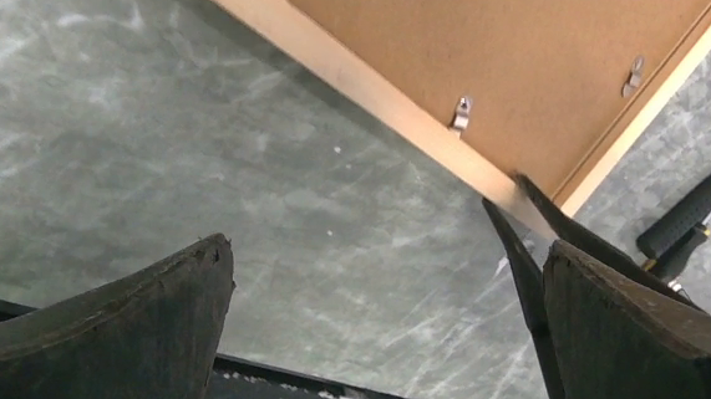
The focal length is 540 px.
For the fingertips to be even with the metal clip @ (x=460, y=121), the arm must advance 10.1 cm.
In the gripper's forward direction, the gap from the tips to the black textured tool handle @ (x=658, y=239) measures 13.7 cm.
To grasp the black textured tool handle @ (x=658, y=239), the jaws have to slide right.
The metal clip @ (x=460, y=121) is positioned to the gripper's right.
